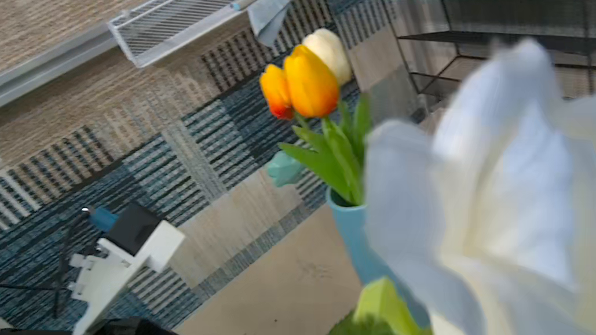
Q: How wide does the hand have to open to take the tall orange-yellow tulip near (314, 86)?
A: 3.2 centimeters
